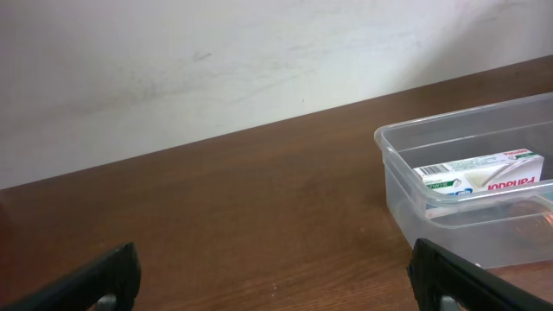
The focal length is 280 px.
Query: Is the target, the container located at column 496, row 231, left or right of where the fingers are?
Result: Right.
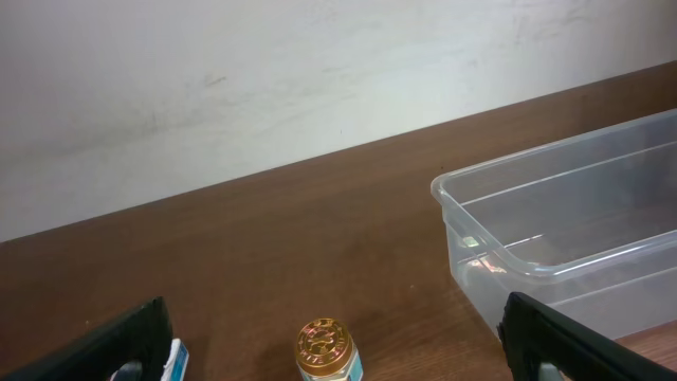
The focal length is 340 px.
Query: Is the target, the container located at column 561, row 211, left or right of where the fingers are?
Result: Right.
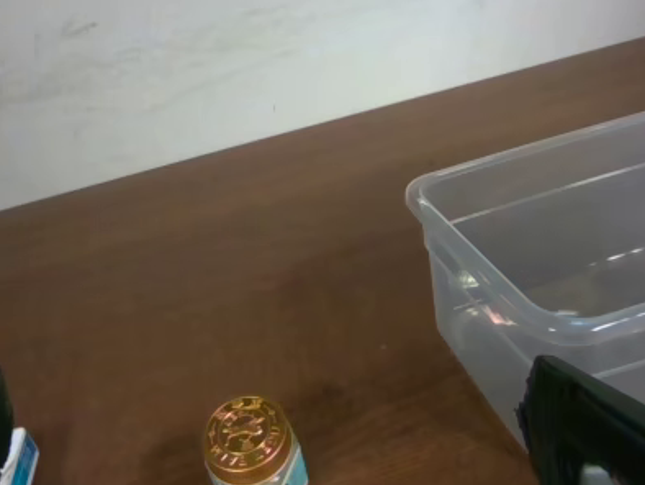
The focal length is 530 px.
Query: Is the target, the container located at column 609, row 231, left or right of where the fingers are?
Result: Right.
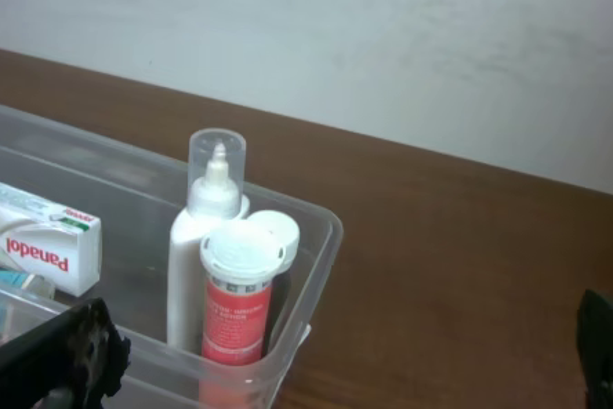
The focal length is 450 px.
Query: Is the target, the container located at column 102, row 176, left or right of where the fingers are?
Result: Left.
